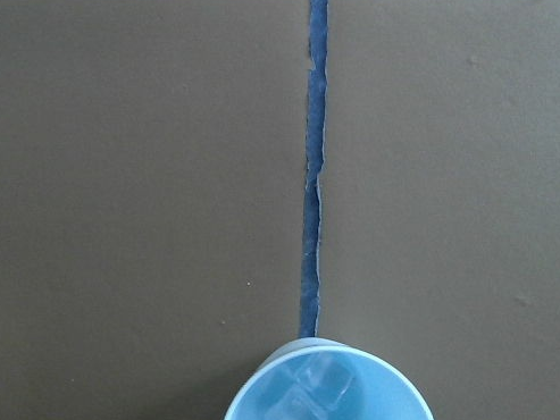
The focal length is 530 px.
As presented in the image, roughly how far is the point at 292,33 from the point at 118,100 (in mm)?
97

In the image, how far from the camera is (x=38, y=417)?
0.856ft

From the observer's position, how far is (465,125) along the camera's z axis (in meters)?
0.273

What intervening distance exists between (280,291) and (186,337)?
0.174 ft

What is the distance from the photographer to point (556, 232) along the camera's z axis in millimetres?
269

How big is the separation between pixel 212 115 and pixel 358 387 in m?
0.155

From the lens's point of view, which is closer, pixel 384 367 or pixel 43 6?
pixel 384 367

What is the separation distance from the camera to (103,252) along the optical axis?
26.8cm

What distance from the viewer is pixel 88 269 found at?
0.876 ft

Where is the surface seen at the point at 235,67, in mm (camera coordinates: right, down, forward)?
(-23, -74, 275)

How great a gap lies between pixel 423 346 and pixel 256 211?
10.8 centimetres

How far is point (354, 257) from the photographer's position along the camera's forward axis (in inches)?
10.53

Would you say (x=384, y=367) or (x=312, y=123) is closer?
(x=384, y=367)

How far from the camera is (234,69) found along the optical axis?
10.82 inches

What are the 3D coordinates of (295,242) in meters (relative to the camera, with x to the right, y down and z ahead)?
(0.008, 0.017, 0.268)

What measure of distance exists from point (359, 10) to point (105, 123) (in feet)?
0.475

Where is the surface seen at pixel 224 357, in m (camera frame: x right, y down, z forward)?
(-0.028, 0.075, 0.264)

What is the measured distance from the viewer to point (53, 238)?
268 mm

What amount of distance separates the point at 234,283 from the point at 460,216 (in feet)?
0.393

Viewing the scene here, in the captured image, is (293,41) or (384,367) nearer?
(384,367)

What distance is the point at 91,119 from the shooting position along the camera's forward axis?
273 mm
